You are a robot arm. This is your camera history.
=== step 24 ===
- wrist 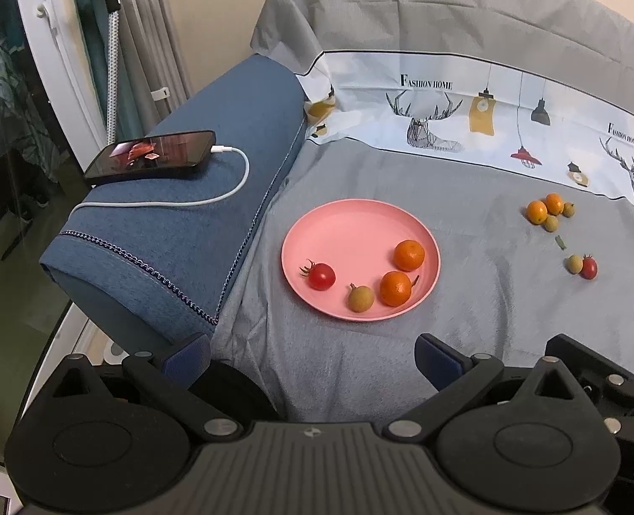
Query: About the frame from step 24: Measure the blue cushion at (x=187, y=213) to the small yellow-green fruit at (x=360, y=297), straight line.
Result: 203 millimeters
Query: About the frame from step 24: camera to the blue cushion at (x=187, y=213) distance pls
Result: 288 millimeters
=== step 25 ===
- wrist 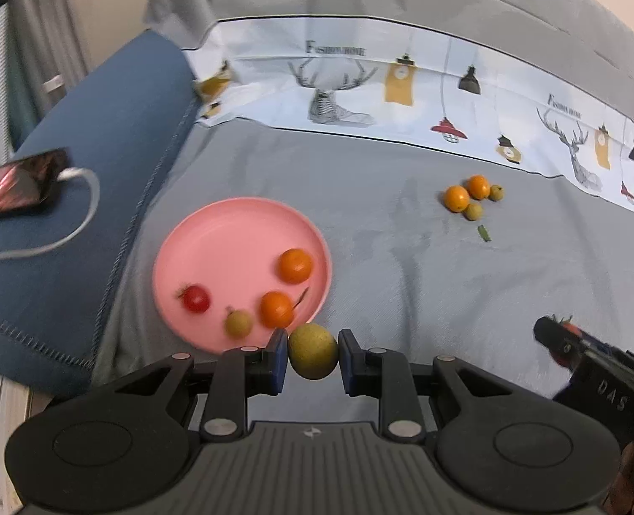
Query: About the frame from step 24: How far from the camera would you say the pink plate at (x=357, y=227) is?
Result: 435 millimeters
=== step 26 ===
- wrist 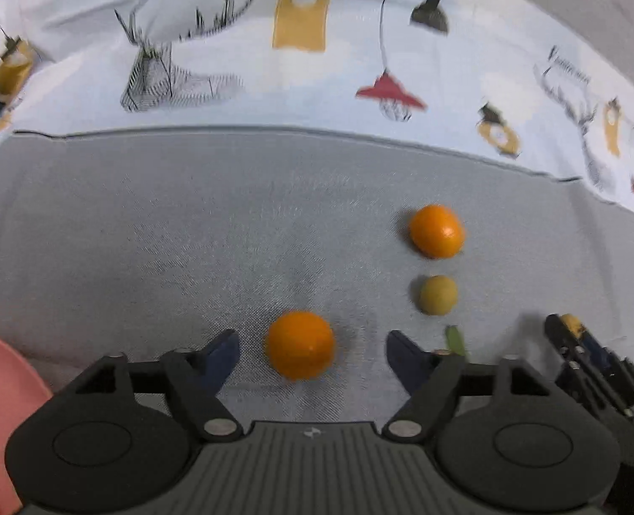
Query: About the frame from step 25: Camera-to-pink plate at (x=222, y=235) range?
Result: 370 millimeters
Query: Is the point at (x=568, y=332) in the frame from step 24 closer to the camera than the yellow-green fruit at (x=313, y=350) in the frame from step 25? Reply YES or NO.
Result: NO
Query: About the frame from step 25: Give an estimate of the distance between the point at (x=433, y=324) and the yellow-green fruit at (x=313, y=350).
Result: 247 millimeters
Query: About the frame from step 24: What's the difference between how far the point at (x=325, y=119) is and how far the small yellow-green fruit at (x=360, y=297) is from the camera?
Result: 315 millimeters
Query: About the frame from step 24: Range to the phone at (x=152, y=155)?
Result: 305 millimeters
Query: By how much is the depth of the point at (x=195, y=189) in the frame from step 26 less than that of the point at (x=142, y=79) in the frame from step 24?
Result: 428 millimeters
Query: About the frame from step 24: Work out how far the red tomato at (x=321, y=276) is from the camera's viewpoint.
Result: 364 millimeters
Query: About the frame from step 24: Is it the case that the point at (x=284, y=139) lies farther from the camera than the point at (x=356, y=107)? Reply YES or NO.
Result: NO
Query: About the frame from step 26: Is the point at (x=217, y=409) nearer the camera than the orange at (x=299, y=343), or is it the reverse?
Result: The point at (x=217, y=409)
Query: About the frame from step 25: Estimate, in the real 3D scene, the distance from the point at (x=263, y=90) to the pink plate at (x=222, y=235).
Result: 361 millimeters
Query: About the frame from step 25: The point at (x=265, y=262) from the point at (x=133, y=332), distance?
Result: 170 millimeters
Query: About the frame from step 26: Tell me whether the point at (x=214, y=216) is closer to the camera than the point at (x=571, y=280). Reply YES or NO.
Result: YES
